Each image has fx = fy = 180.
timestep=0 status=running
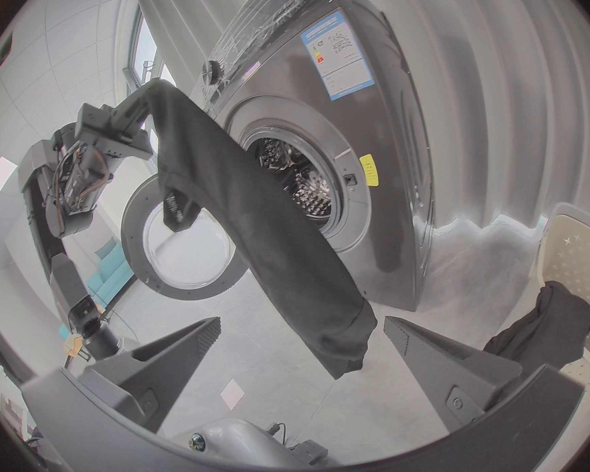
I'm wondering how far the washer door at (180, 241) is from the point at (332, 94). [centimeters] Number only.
54.5
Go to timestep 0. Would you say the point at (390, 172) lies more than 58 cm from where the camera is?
no
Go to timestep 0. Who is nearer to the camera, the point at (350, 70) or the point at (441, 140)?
point at (350, 70)
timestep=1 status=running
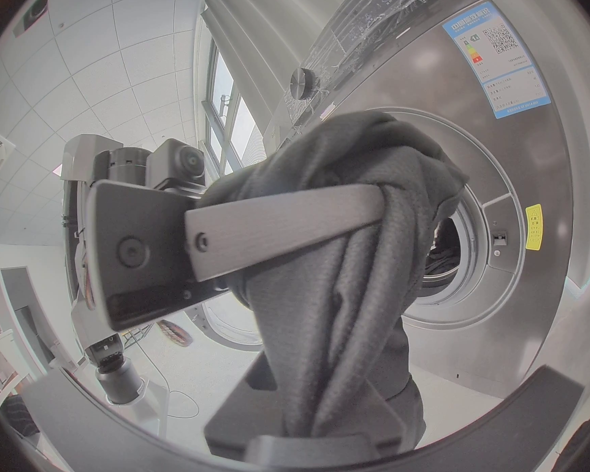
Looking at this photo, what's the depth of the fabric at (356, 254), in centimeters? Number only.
4.8
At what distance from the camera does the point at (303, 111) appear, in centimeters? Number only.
28.9
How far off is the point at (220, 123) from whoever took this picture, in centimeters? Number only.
240.6
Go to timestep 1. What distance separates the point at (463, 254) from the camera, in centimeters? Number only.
18.6
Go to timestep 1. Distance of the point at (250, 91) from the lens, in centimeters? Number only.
98.0
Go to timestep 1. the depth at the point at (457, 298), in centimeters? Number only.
22.0
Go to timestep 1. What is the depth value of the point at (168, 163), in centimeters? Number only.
8.2
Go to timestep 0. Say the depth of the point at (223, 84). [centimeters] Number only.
28.4
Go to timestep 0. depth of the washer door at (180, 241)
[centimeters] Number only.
49.1
